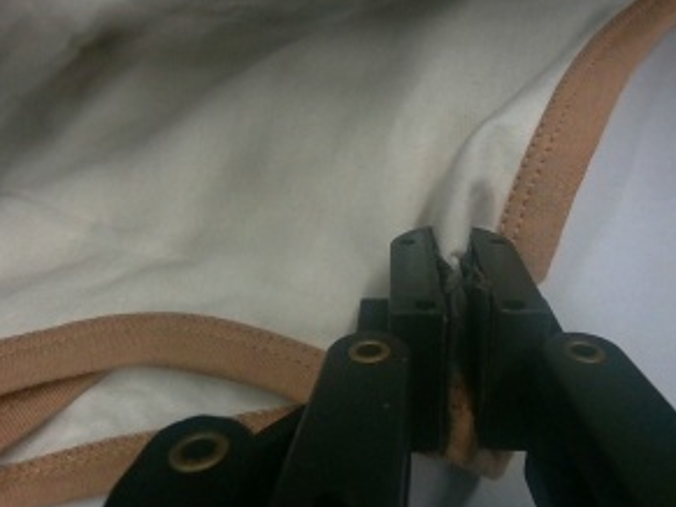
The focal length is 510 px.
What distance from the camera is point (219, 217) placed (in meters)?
0.129

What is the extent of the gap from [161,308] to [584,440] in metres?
0.087

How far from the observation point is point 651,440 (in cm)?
5.1

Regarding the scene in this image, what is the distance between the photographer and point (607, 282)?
103mm

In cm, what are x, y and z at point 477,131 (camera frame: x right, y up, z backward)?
(3.2, 2.8, -11.4)

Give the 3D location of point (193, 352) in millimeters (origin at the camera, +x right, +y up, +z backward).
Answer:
(-28, -19, -102)

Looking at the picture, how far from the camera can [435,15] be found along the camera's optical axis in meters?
0.143

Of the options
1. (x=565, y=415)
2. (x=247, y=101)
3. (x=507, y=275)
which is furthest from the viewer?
(x=247, y=101)

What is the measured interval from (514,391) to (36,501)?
0.088m

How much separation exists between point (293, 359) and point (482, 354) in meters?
0.036

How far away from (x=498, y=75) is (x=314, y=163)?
5.3 centimetres

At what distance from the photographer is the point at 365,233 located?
115 mm

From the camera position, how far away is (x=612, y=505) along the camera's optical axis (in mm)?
48

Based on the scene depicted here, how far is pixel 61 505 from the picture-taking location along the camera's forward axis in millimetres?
98

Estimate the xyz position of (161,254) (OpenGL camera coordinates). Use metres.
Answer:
(-0.041, 0.000, -0.126)

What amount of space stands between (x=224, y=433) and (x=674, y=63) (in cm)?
14.5

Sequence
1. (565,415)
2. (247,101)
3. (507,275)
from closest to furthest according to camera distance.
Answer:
1. (565,415)
2. (507,275)
3. (247,101)

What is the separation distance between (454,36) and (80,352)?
118 mm

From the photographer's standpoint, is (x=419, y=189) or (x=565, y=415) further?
(x=419, y=189)

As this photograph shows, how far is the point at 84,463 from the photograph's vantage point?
0.324 feet

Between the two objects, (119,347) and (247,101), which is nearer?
(119,347)

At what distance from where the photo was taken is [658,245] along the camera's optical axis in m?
0.105
